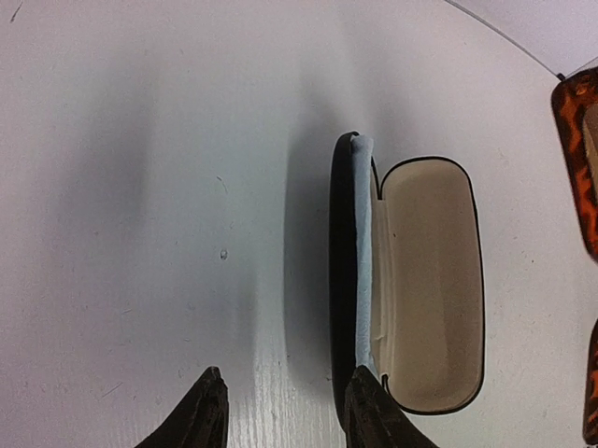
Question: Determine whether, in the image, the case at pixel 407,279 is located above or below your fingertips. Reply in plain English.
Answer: The case at pixel 407,279 appears above the fingertips in the image.

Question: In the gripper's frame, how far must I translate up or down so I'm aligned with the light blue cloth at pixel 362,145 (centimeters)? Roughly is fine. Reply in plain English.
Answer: For the arm to point straight at the light blue cloth at pixel 362,145, its up/down shift in the gripper frame is 6 centimeters up.

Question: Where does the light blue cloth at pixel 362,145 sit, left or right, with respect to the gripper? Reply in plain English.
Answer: Horizontally, the light blue cloth at pixel 362,145 is offset from the gripper to the right.

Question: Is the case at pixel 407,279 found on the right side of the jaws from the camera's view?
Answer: yes

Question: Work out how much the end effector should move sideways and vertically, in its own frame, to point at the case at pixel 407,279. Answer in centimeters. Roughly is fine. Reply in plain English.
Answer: In gripper coordinates, pointing the fingers straight at the case at pixel 407,279 calls for a shift of 7 centimeters right and 3 centimeters down.

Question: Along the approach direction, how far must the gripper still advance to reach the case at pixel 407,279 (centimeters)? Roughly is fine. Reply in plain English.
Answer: The axial distance from the jaws to the case at pixel 407,279 is 9 centimeters.

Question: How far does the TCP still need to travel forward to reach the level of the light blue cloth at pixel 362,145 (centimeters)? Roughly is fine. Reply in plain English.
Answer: Projected onto the approach axis, the distance from the fingertips to the light blue cloth at pixel 362,145 comes to 9 centimeters.

